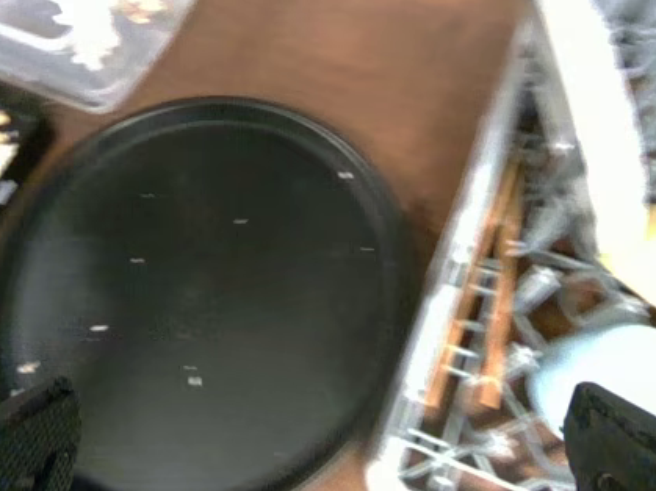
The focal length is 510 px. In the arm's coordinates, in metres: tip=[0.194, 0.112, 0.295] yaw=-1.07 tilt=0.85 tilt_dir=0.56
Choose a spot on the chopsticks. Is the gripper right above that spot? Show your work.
Chopsticks: pixel (500, 318)
Where the gripper would land: (348, 436)
Offset right in the image ≈ 0.119 m
Offset up in the image ≈ 0.086 m
Image right, in the arm's axes = (cos(yaw), sin(yaw)) = (cos(-1.07), sin(-1.07)) = (0.480, -0.877)
Image up, in the arm's axes = (-sin(yaw), cos(yaw)) = (0.877, 0.480)
Move = offset right × image right + offset up × image up = 0.119 × (0.480, -0.877) + 0.086 × (0.877, 0.480) = (0.133, -0.063) m
Target = tip + move = (0.194, 0.112) + (0.133, -0.063) = (0.327, 0.049) m
Distance to move = √(0.133² + (-0.063)²) = 0.147 m
Lined up (within 0.02 m)? 0.147 ≥ 0.02, so no
